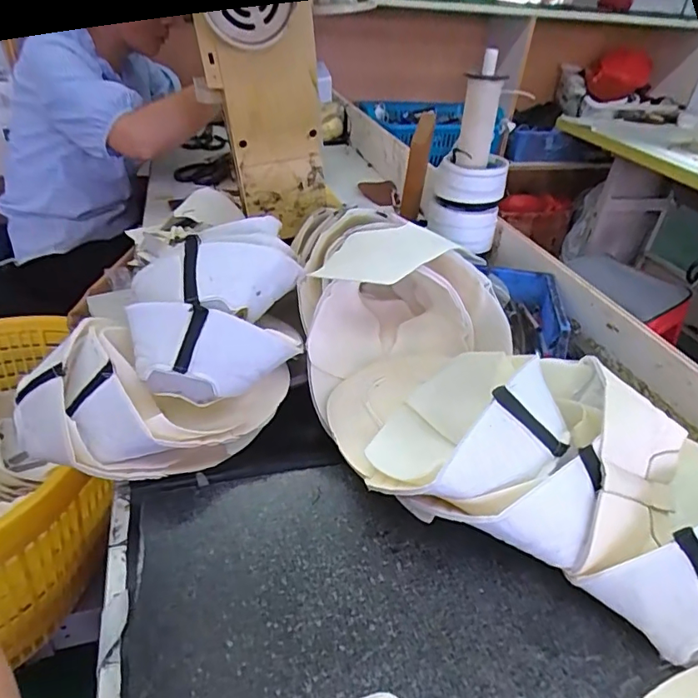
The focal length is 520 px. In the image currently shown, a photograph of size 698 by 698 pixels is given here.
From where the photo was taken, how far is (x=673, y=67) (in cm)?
185.8

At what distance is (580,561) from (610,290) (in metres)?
1.21

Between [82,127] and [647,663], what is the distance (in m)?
1.05

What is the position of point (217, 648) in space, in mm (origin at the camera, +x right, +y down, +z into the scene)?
(-84, 191, 331)

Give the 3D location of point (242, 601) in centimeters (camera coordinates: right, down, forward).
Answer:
(-7.3, 17.4, 35.8)

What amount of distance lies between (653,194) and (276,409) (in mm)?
1864

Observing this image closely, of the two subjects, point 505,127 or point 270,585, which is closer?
point 270,585

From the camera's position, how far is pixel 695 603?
1.095 ft

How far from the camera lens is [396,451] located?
1.463ft

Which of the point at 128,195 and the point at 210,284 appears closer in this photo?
the point at 210,284

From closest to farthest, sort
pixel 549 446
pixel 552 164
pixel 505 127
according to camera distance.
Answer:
pixel 549 446, pixel 505 127, pixel 552 164

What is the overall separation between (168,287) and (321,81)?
15.47 inches

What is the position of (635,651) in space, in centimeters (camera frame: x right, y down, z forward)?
(19.1, 20.2, 34.6)

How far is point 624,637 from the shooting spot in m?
0.35

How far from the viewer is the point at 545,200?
200.7 centimetres

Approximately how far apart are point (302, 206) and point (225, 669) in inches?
24.96

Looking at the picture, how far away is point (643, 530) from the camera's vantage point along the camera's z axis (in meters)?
0.37

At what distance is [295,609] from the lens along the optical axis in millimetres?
355

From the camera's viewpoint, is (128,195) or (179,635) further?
(128,195)

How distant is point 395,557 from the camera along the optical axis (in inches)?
15.50

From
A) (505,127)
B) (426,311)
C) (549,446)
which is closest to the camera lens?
(549,446)

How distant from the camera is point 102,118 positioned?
2.730ft

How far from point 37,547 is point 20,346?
19.16 inches
